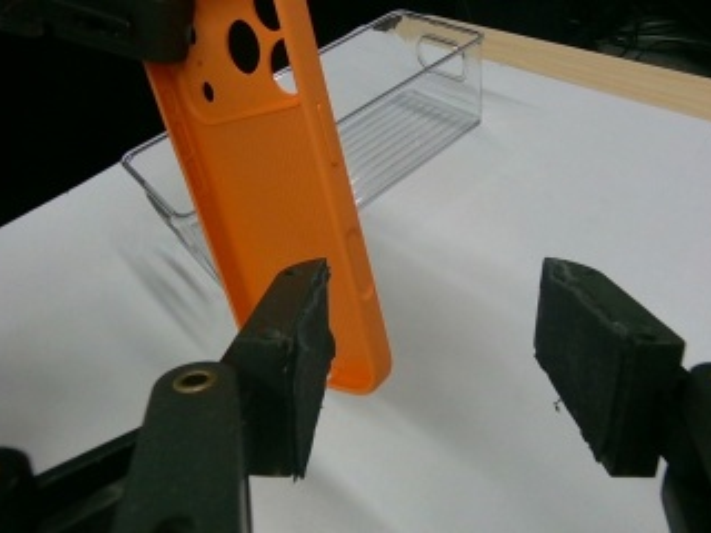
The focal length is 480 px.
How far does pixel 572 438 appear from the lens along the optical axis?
8.59 inches

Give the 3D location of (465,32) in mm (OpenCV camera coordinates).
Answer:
(84, -179, 361)

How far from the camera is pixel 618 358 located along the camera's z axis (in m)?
0.068

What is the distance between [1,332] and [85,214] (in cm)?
11.7

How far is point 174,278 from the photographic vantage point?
0.349 m

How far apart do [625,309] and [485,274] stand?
0.222 m

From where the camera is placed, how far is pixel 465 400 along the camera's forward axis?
242 millimetres

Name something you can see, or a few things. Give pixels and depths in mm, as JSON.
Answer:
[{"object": "case", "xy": [281, 187], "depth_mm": 177}]

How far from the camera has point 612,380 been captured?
0.229 feet

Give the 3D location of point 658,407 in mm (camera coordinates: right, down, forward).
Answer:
(45, 21, 68)

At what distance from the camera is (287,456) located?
0.245 feet

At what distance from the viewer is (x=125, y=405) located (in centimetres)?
28.6

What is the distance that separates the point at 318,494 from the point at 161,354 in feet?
0.455

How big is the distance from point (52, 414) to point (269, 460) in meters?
0.278

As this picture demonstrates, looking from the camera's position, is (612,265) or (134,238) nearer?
(612,265)

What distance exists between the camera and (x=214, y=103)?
181 mm

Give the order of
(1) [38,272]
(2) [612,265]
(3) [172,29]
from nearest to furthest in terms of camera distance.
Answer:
(3) [172,29]
(2) [612,265]
(1) [38,272]

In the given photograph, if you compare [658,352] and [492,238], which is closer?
[658,352]
